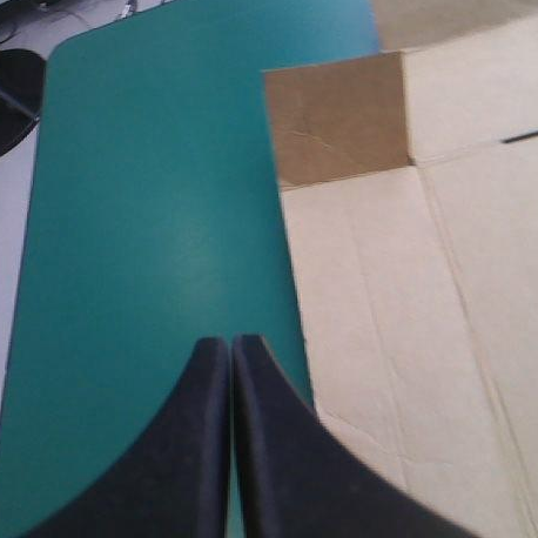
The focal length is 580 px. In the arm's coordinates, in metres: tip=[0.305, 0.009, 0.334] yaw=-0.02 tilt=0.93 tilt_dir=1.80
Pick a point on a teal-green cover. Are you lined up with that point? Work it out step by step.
Teal-green cover: pixel (155, 249)
Where the gripper would land if lowered straight down: (377, 497)
Gap right in the image: about -0.153 m
Gap up in the image: about 0.195 m
Image right, in the arm's axes = (cos(yaw), sin(yaw)) = (cos(-0.02), sin(-0.02)) = (1.000, -0.020)
Image up, in the arm's axes = (-sin(yaw), cos(yaw)) = (0.020, 1.000)
Move = gap right * image right + gap up * image up = -0.153 * (1.000, -0.020) + 0.195 * (0.020, 1.000) = (-0.149, 0.198) m
Goal = tip + move = (0.305, 0.009) + (-0.149, 0.198) = (0.156, 0.207) m
Distance to move = sqrt((-0.149)^2 + 0.198^2) = 0.248 m
Lined up (within 0.02 m)? 0.248 >= 0.02, so no
